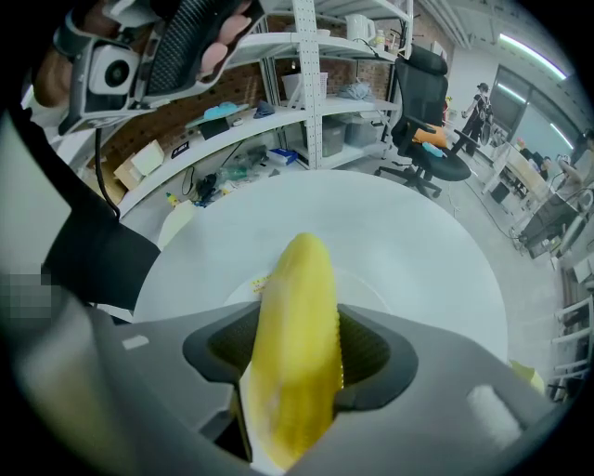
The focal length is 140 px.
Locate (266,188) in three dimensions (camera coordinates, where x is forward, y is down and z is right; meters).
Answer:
(0.184, -0.064, -0.045)

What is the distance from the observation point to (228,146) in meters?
0.938

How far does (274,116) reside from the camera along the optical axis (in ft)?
1.928

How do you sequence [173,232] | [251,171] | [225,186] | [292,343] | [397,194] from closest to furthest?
[292,343]
[397,194]
[173,232]
[225,186]
[251,171]

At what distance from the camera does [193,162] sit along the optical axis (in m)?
0.510

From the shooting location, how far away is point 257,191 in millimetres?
183

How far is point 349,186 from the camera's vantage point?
0.171 m

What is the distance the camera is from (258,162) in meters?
1.045

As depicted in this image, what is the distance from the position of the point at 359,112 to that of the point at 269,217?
1312 mm

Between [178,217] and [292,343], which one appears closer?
[292,343]

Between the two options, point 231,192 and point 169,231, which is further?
point 169,231

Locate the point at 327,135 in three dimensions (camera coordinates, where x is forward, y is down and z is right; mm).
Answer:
(871, -715, 199)

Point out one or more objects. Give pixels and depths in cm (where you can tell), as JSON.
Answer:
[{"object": "corn cob", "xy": [293, 278]}, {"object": "plate", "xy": [371, 284]}, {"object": "table", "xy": [408, 232], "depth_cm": 13.7}]

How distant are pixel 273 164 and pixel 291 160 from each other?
15.1cm

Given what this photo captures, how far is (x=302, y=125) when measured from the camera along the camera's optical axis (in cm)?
104.5

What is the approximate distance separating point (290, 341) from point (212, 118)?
81.7cm

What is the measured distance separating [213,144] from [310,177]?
61.9cm

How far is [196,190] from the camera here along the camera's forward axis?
0.910m
